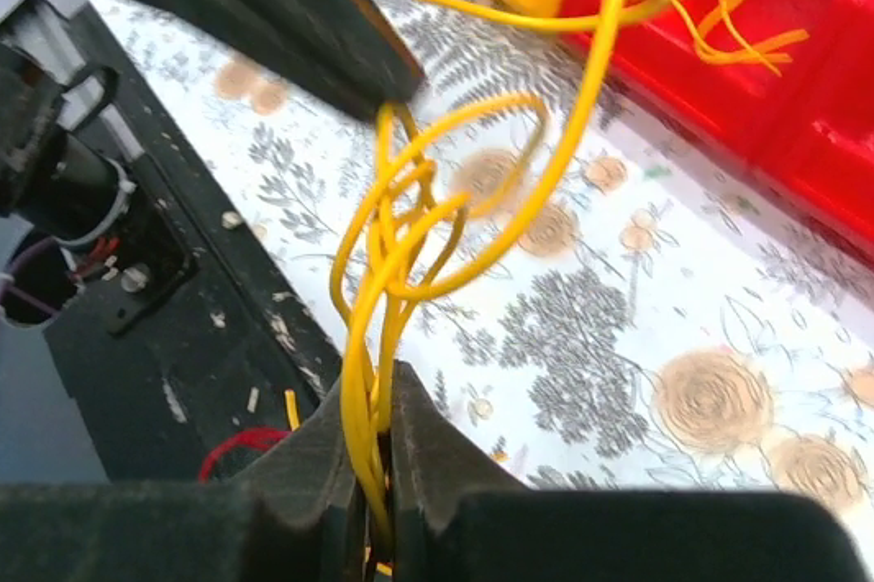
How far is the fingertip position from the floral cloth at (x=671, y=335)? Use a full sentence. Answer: The gap from the gripper tips to the floral cloth is around 16.6 centimetres.
